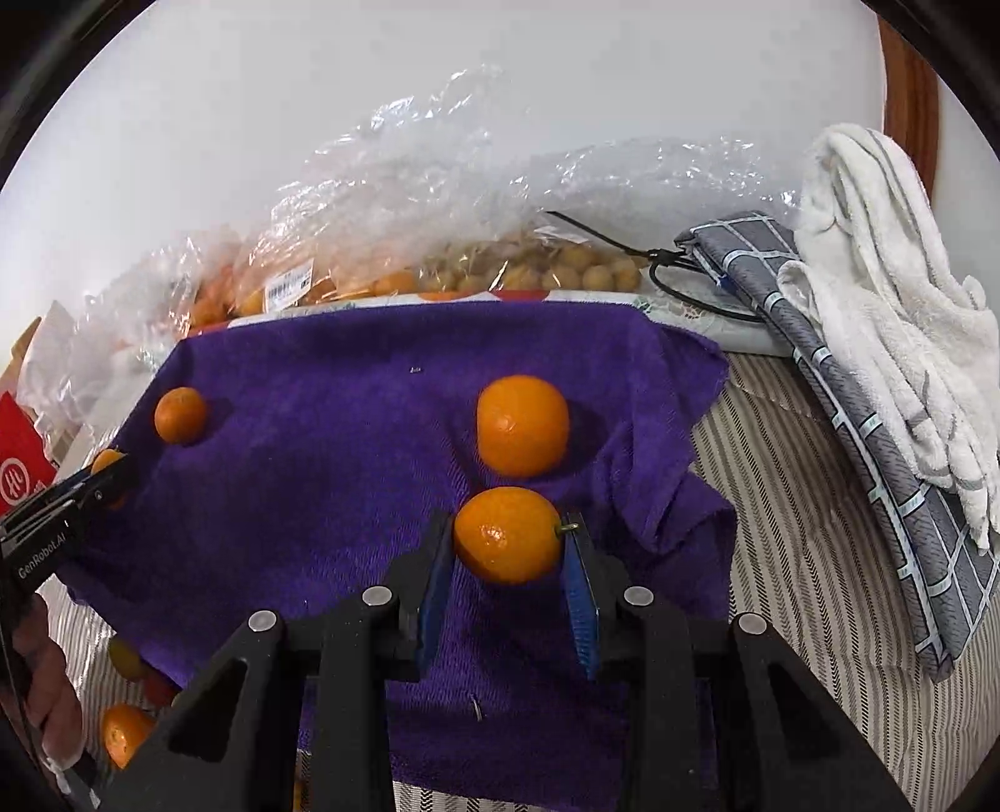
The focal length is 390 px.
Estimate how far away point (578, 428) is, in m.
0.17
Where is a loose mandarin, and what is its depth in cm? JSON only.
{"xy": [523, 425], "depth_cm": 13.9}
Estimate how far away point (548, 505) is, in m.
0.11
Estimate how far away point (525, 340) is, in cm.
19.7
